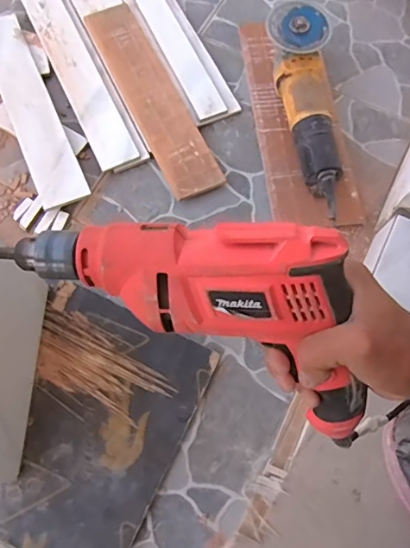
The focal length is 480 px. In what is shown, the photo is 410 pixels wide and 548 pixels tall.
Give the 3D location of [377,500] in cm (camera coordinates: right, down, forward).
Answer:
(18.0, 23.7, 50.6)

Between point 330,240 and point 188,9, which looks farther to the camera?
point 188,9

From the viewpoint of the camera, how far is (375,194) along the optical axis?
73.2cm

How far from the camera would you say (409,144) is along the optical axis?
2.483 feet

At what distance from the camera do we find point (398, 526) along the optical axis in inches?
19.52

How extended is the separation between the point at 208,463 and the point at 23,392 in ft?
0.795

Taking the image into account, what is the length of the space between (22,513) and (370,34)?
90.2cm

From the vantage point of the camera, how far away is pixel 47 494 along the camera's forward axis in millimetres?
563

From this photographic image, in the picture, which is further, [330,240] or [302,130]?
[302,130]

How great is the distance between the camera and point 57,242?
316 millimetres

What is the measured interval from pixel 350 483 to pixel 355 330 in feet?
0.998

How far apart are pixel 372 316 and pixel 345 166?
0.496 meters

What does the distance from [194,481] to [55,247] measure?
0.385 meters

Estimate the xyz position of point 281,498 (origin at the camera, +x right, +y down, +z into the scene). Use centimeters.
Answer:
(8.0, 23.4, 50.4)

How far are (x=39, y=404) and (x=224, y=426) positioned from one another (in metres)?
0.235

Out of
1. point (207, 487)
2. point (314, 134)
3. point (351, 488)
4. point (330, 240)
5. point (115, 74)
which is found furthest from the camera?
point (115, 74)

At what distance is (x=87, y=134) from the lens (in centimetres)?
73.8

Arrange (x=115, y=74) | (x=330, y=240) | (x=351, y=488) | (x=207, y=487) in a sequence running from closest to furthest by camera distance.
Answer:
(x=330, y=240)
(x=351, y=488)
(x=207, y=487)
(x=115, y=74)

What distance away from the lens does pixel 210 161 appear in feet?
2.351

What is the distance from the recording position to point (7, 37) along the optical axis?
2.565 ft

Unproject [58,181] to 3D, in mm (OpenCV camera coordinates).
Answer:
(-211, -133, 691)

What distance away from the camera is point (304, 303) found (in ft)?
0.959

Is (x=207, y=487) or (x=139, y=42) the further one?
(x=139, y=42)
